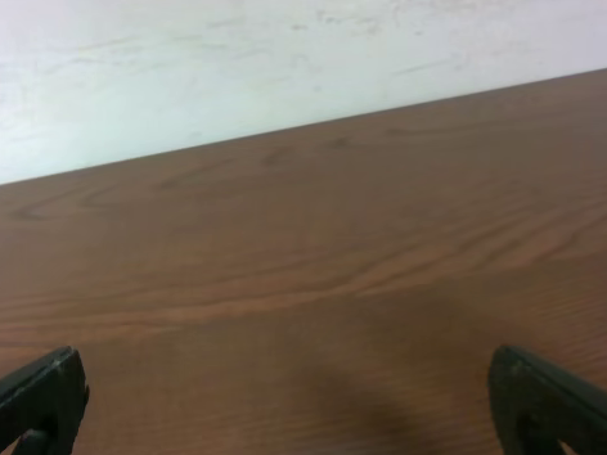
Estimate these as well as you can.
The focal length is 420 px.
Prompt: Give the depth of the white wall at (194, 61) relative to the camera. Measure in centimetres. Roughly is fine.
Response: approximately 55 cm

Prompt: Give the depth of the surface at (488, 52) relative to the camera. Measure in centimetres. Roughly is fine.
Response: approximately 58 cm

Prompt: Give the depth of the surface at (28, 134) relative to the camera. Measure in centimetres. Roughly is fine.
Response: approximately 58 cm

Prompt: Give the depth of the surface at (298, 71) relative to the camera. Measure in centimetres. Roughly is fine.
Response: approximately 57 cm

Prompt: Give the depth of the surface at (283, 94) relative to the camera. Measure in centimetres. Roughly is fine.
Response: approximately 58 cm

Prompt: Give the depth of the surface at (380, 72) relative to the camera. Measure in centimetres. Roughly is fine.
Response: approximately 58 cm

